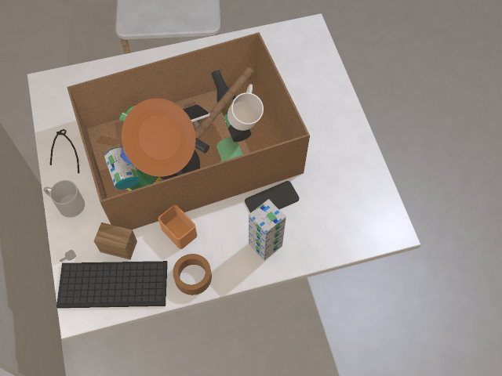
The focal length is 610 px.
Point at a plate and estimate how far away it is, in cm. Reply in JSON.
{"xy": [158, 137], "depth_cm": 171.9}
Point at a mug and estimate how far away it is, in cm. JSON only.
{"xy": [245, 110], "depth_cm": 180.6}
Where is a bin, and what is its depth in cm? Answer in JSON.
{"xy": [177, 226], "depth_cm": 181.1}
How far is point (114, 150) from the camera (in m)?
1.796
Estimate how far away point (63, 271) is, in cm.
173.4
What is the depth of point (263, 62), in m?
1.923
